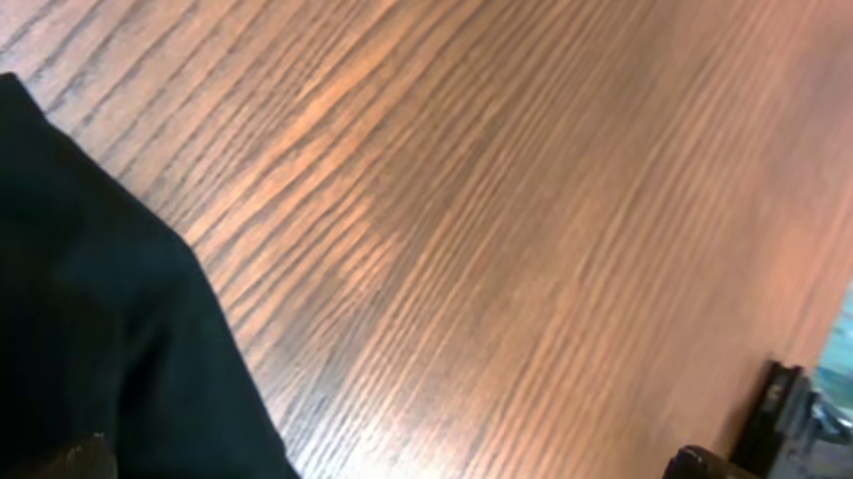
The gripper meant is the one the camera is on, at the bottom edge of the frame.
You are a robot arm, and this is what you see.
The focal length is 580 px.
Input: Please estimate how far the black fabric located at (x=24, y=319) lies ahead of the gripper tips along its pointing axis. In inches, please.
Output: 2.8
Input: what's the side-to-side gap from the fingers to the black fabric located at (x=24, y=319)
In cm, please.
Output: left 10.6
